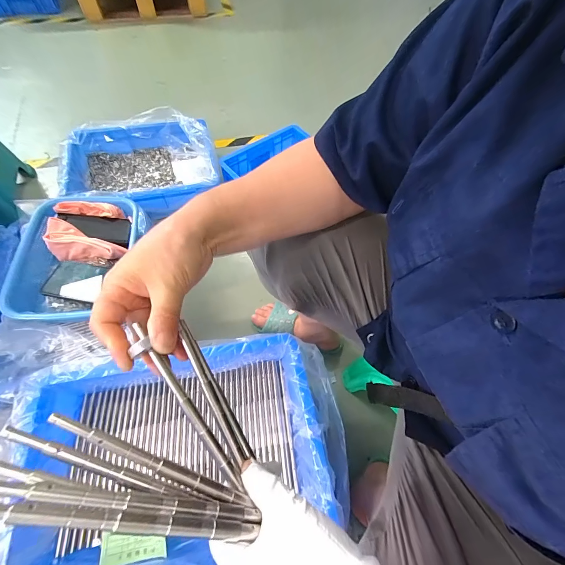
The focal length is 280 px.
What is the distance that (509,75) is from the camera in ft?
0.51

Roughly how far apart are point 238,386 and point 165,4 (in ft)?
6.35

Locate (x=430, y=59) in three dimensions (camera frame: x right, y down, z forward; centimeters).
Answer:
(10.3, -15.5, 19.7)

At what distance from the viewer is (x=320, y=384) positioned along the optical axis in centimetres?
47.1

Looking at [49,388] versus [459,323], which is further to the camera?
[49,388]

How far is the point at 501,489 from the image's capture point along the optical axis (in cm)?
17.1

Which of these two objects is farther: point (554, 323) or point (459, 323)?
point (459, 323)

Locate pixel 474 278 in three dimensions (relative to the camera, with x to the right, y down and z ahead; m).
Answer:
(0.133, -0.003, 0.197)

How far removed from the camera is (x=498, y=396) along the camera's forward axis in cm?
18.2

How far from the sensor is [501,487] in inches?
6.74

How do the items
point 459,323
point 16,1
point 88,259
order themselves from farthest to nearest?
point 16,1
point 88,259
point 459,323

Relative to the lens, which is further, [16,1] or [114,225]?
[16,1]

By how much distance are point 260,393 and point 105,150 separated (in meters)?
0.90

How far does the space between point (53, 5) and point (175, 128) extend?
1326 mm

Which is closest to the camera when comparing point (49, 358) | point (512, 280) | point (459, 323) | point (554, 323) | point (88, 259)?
point (554, 323)

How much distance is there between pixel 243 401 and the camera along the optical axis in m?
0.51

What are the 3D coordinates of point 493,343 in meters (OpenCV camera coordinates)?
(0.138, 0.039, 0.185)

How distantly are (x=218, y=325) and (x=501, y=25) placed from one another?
67.2 centimetres

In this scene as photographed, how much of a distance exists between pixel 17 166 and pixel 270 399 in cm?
104.0

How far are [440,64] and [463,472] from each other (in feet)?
0.88

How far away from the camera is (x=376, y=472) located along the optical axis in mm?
523

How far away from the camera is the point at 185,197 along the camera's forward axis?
81.4cm

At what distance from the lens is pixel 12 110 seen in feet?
4.28
